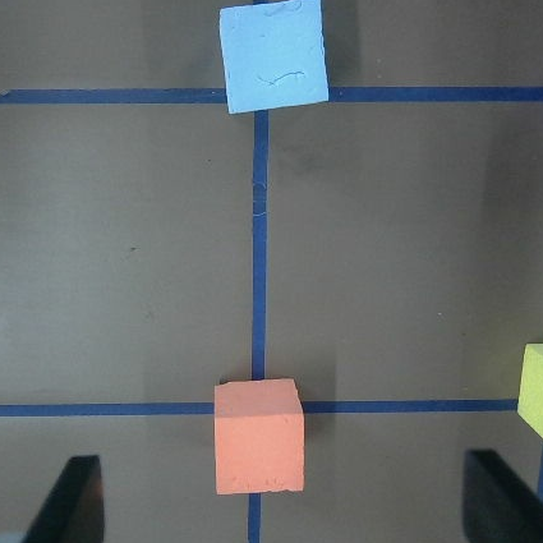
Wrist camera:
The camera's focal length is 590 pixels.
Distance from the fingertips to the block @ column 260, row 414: 24.6 cm.
